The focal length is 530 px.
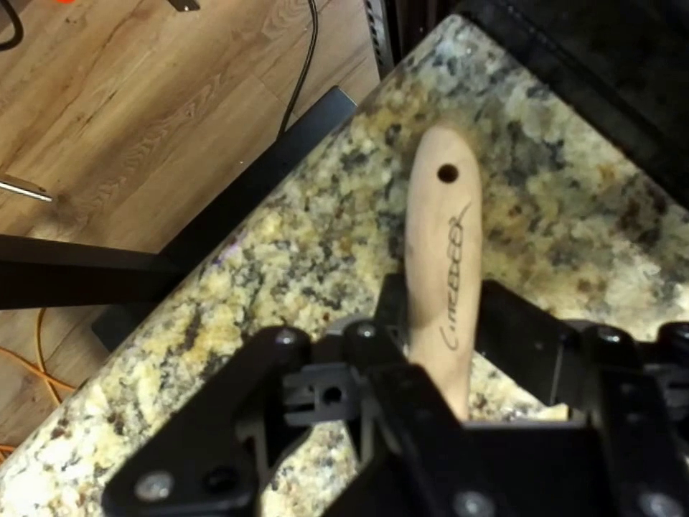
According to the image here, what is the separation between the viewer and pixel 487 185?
16.8 centimetres

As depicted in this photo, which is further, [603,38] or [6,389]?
[6,389]

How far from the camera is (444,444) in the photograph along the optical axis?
8.2 cm

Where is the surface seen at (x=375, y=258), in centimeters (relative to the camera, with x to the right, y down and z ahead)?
(1.0, 0.0, 17.3)

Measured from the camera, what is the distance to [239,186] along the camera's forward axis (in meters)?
0.949

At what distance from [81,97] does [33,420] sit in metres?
0.685

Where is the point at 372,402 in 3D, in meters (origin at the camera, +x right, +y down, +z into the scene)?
(0.005, 0.026, 0.096)

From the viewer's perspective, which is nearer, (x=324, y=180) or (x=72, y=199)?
(x=324, y=180)

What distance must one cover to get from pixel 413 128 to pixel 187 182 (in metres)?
0.940

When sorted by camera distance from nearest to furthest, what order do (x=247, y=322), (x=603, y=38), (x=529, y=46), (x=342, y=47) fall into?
(x=603, y=38)
(x=529, y=46)
(x=247, y=322)
(x=342, y=47)

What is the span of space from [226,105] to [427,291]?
970mm

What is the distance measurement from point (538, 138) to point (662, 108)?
0.125 feet

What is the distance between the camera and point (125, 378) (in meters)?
0.186

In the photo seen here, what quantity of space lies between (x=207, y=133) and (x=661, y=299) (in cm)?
99.2

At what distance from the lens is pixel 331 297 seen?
17.5cm

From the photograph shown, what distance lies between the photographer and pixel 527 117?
0.550 ft

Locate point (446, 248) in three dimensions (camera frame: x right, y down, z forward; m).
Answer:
(0.030, -0.003, 0.155)

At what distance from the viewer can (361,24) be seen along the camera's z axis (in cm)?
101.1

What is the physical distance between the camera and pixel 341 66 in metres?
1.008

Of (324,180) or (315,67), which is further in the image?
(315,67)

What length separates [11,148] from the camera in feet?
3.640

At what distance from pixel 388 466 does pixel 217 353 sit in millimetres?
110

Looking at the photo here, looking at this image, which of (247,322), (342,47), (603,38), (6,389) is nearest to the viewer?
(603,38)
